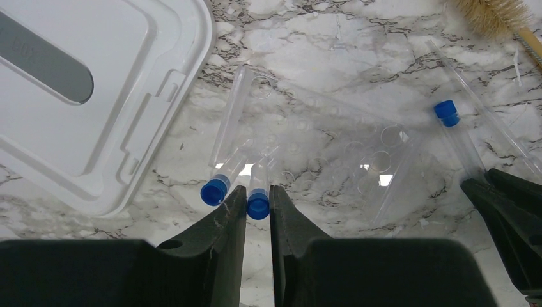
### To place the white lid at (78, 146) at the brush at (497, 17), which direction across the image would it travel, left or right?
right

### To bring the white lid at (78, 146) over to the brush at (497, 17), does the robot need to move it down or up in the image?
up

